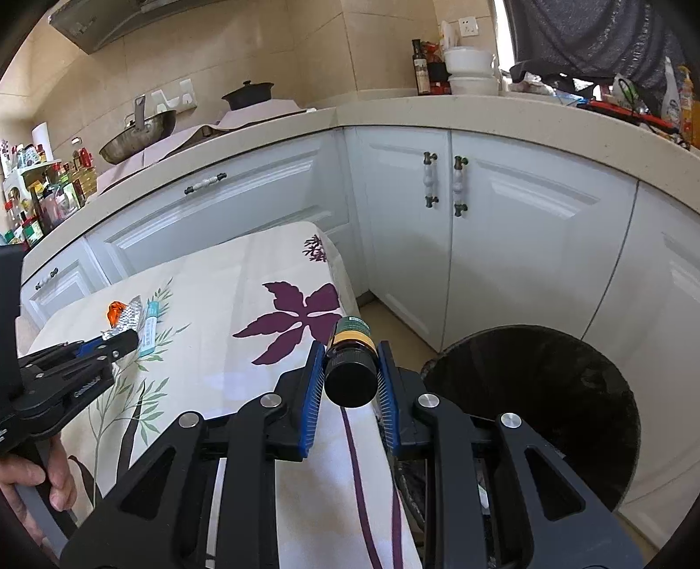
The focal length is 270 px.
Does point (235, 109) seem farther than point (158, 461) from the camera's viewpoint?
Yes

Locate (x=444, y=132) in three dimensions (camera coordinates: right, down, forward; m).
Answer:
(0.173, -0.280, 0.422)

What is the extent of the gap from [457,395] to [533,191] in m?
0.32

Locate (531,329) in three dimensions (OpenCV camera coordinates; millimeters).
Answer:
(217, 55, 270)

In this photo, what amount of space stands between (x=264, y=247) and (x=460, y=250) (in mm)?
392

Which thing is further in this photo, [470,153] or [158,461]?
[470,153]

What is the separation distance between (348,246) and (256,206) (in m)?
0.36

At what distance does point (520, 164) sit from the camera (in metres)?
0.33

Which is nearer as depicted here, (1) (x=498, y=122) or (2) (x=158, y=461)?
(2) (x=158, y=461)

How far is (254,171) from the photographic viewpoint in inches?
25.72

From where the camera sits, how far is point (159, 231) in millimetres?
583

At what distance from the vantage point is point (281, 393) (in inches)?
3.23

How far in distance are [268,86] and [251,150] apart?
381 millimetres

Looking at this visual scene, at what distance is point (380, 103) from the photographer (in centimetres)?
50.1

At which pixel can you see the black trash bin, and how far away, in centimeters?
[540, 395], 27.6 centimeters

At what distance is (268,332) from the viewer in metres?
0.24

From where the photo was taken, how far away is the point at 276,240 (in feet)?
1.29

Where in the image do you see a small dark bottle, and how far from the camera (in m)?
[350, 366], 0.094 m

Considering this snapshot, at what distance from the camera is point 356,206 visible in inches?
34.01
